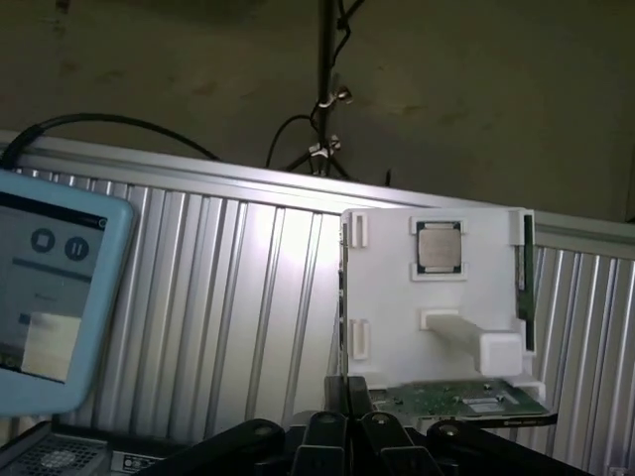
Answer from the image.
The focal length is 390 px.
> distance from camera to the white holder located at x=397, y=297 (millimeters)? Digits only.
403
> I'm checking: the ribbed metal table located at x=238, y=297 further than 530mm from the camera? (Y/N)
N
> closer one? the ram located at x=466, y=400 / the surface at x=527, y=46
ram located at x=466, y=400
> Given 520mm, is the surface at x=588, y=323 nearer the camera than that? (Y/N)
Y
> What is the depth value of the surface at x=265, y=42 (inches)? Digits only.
50.9
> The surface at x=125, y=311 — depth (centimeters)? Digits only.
40.5
